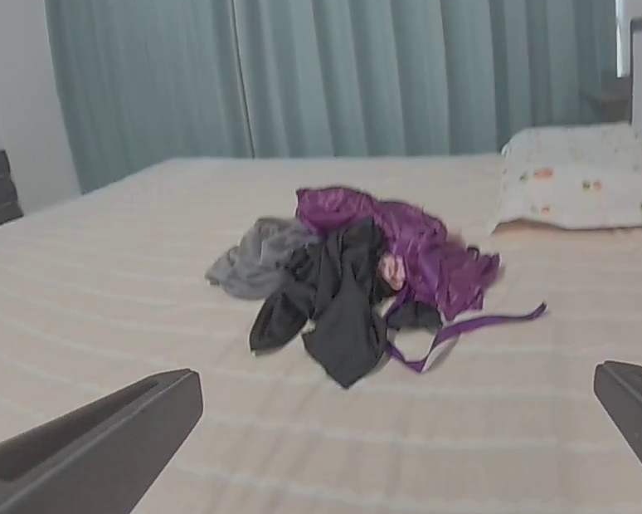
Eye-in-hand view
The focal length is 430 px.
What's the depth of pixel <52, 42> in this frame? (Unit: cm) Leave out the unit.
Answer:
247.8
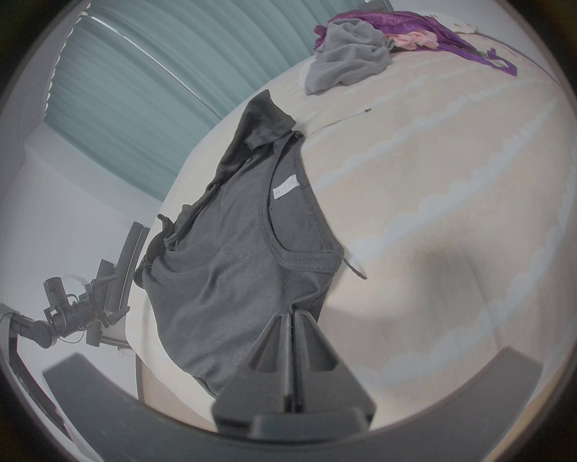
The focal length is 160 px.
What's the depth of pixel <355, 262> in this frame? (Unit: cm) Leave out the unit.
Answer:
9.9
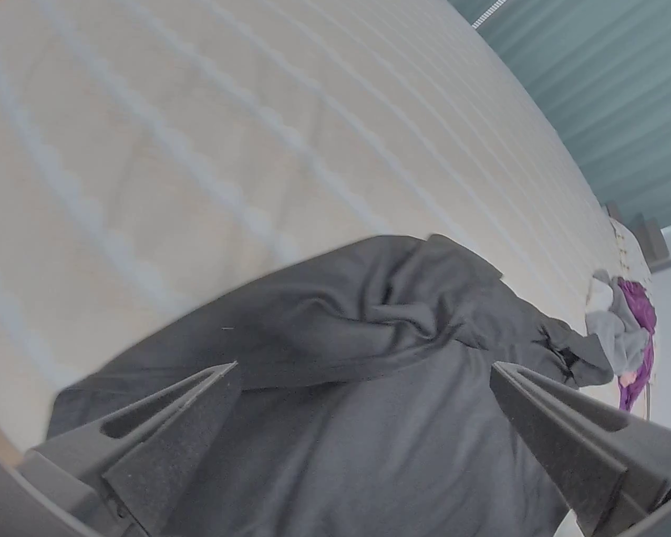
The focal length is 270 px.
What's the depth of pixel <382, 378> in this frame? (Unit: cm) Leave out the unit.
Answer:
20.3
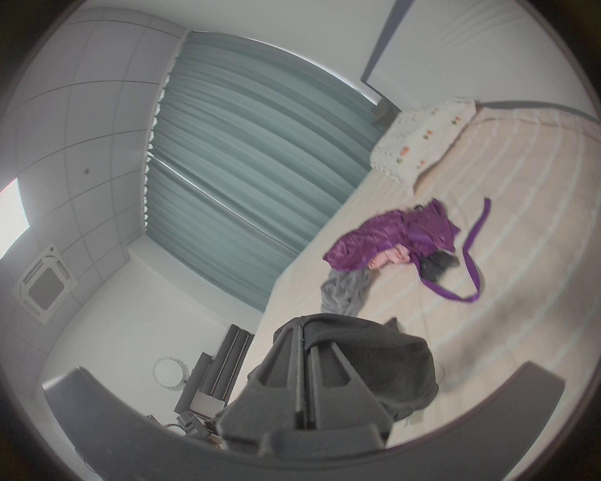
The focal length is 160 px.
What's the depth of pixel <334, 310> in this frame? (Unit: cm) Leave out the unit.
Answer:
45.1
